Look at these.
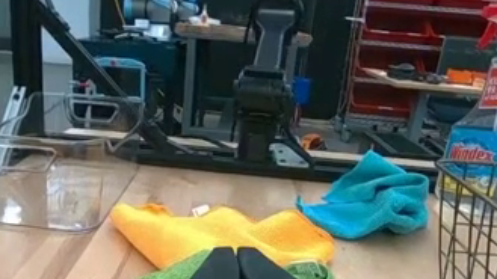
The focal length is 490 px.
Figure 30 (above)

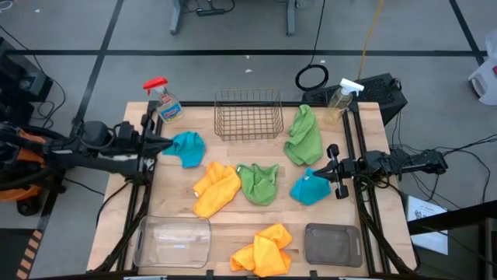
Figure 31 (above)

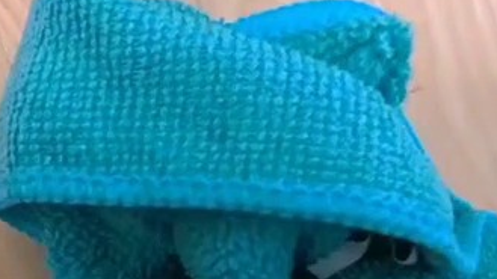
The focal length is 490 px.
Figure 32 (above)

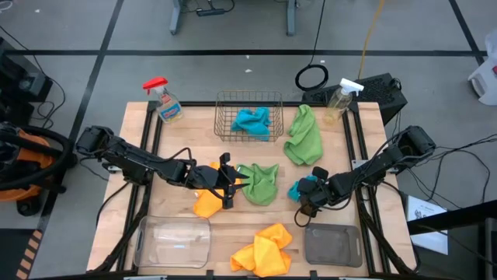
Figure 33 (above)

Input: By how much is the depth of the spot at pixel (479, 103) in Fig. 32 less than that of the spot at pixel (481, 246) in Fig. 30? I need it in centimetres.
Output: 46 centimeters
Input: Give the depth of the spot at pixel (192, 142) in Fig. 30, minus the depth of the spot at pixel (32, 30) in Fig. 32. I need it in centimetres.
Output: 78 centimeters
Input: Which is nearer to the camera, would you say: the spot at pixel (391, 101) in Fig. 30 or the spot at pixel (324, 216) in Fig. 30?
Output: the spot at pixel (324, 216) in Fig. 30
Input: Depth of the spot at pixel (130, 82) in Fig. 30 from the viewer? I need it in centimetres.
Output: 263 centimeters
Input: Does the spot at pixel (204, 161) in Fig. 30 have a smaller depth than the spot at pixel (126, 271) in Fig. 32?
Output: no
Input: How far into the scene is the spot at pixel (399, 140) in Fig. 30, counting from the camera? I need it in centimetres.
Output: 245 centimeters
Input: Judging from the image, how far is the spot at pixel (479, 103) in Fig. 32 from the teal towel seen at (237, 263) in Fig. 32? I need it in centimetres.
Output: 9 centimeters
